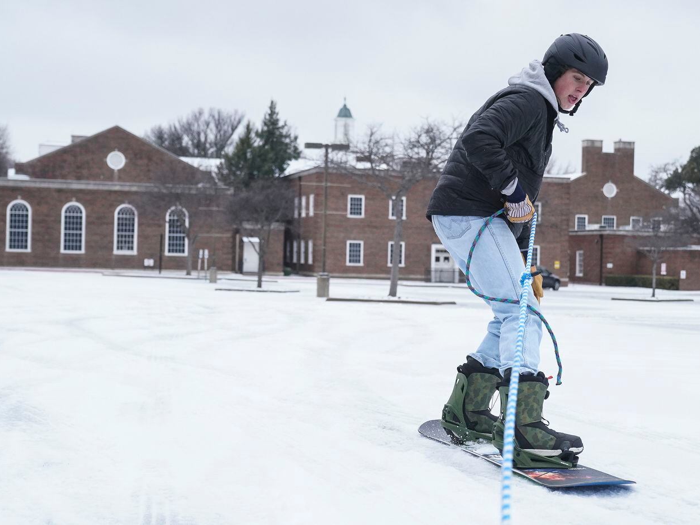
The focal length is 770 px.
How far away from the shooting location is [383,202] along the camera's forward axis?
50248 millimetres

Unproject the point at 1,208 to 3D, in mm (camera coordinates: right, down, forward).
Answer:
(-22505, -3474, 50126)

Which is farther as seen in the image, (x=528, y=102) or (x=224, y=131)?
(x=224, y=131)

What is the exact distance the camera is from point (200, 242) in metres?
51.3

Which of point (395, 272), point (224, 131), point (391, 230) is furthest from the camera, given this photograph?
point (224, 131)

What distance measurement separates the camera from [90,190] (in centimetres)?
5109

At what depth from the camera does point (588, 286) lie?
49277 millimetres

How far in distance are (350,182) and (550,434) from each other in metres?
46.7

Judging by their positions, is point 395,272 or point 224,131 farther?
point 224,131

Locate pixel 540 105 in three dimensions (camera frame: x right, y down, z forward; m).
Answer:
(0.93, -0.76, 3.73)

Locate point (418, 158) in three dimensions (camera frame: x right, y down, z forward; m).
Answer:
(2.20, -3.32, 24.57)

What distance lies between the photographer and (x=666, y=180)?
68.6 m

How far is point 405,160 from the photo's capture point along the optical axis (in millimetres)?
24861

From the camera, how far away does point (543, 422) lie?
3.65 m

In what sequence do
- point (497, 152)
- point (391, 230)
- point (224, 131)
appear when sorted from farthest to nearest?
point (224, 131) → point (391, 230) → point (497, 152)

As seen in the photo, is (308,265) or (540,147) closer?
(540,147)

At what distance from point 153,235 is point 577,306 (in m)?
34.6

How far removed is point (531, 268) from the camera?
3.77 m

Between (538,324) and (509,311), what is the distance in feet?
0.50

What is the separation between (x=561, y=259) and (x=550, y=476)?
50.7m

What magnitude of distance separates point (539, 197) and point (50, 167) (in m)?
32.0

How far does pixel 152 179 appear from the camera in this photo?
50380 millimetres

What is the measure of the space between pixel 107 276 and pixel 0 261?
1615 centimetres
